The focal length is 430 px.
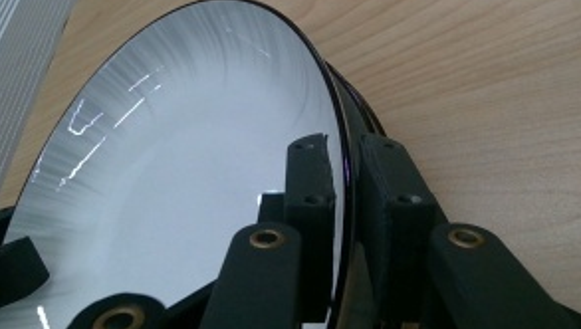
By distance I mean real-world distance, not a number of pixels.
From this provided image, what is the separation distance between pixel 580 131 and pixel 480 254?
93mm

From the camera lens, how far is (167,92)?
0.200 m

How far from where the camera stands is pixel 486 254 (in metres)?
0.065

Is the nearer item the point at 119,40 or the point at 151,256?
the point at 151,256

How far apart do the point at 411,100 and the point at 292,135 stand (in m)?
0.054

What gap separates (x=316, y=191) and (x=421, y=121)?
0.097 meters

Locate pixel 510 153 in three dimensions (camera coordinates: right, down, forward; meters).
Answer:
(0.073, -0.004, 0.139)

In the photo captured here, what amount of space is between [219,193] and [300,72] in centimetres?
6.5

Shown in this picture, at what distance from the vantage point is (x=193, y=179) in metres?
0.189

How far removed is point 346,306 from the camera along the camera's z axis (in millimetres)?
80

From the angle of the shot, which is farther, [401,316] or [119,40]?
[119,40]

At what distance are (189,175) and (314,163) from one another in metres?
0.113

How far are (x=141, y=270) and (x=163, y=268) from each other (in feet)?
0.045

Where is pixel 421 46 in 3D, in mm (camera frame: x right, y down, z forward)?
(55, -49, 176)

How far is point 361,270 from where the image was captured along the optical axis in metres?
0.087

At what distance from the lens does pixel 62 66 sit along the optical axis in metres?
0.373

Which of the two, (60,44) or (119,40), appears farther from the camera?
(60,44)

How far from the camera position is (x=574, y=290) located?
0.381 ft

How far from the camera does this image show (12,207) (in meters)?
0.207

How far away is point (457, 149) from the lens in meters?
0.150

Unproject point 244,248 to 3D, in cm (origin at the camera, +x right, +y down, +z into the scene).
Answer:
(-0.7, 1.3, 6.8)

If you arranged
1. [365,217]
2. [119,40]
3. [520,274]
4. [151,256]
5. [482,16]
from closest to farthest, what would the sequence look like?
1. [520,274]
2. [365,217]
3. [482,16]
4. [151,256]
5. [119,40]

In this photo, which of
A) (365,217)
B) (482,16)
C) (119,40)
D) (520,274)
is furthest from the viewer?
(119,40)
